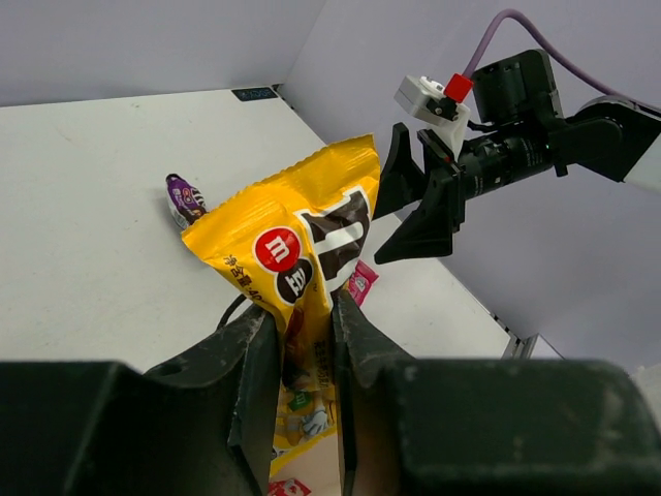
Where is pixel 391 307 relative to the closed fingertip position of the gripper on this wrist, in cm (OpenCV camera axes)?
(11.4, 7.0, 48.6)

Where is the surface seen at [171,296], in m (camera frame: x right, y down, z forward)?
(-0.172, 0.050, 0.463)

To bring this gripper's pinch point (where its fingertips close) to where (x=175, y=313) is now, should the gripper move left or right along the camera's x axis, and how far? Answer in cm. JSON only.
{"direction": "left", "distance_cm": 16.0}

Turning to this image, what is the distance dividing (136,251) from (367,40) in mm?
581

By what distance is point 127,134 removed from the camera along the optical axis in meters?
0.57

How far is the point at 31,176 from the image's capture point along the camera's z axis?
46.3 centimetres

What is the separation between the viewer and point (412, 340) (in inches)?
24.19

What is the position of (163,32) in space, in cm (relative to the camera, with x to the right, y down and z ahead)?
(-23.4, -32.3, 59.1)

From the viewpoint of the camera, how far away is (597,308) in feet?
2.33

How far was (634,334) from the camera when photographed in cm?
69.1

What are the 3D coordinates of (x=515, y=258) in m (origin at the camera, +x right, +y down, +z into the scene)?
(0.363, 0.013, 0.757)

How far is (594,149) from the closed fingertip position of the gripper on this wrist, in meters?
0.34

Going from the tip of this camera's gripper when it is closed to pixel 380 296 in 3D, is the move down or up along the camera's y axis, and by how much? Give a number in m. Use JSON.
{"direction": "down", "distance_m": 0.052}

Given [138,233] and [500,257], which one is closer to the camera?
[138,233]

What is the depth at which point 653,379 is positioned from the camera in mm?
430

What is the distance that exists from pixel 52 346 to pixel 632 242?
31.59 inches

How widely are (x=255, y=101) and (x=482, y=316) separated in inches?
23.55

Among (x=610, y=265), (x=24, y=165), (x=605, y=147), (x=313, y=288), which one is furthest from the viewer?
(x=610, y=265)

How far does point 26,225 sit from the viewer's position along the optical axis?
42.7 cm

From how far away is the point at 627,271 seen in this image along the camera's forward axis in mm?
662

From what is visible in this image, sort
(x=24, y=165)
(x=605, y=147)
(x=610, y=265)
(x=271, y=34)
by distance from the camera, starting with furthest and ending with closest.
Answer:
(x=271, y=34) > (x=610, y=265) > (x=24, y=165) > (x=605, y=147)

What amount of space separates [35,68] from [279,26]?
1.374 ft

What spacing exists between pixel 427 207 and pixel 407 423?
0.36m

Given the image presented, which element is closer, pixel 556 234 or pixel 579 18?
pixel 579 18

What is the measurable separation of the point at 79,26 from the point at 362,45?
1.586 ft

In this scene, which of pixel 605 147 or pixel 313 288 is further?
pixel 605 147

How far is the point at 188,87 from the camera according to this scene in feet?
2.33
